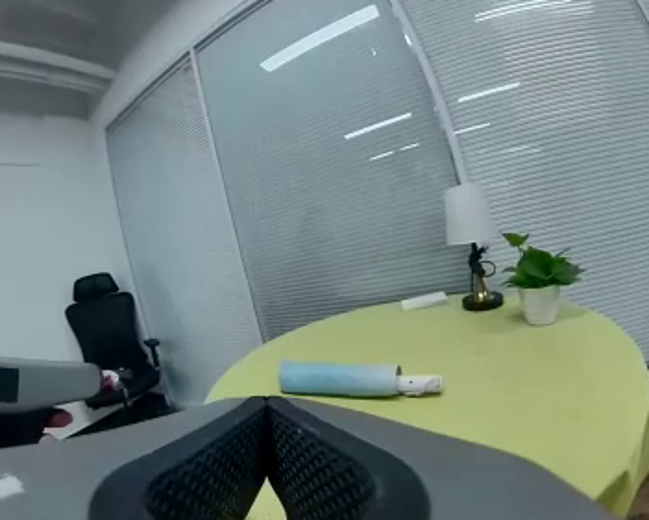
1. Work out which of the folded umbrella at (344, 380) and the black chair at (106, 321) is closer to the camera.
the folded umbrella
2. So is the lamp at (472, 239) further from the camera than 200 centimeters, would you say? True or false?
false
3. Taking the spot at (405, 398) as the reference, how far behind it is the spot at (185, 6) in depth?
78 centimeters
4. What's the camera depth reading for the spot at (180, 36)?
133 centimeters
5. How far from the camera would you say the spot at (232, 91) is?
130 centimeters
6. Please compare the spot at (459, 452) and the spot at (154, 348) and say which is nearer to the camera.
the spot at (459, 452)
7. From where this photo was taken, how far away is the spot at (85, 443)?
5 centimeters
8. Estimate, in the real 3D scene, the distance from the folded umbrella at (344, 380) to the spot at (185, 6).
221 centimeters
